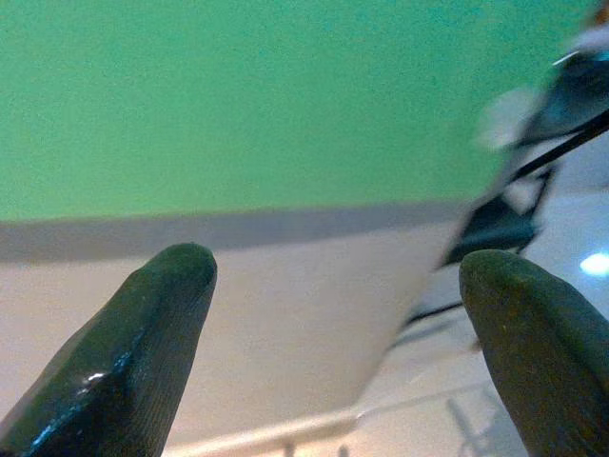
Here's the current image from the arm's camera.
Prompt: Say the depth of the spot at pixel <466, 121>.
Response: Roughly 11.7 inches.

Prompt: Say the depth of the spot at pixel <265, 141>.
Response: Roughly 10.0 inches.

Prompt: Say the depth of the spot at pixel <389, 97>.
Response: Roughly 10.3 inches.

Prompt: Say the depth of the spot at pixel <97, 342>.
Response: Roughly 2.4 inches.

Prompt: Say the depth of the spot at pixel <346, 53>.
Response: Roughly 9.1 inches.

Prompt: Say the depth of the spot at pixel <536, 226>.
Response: Roughly 32.4 inches.

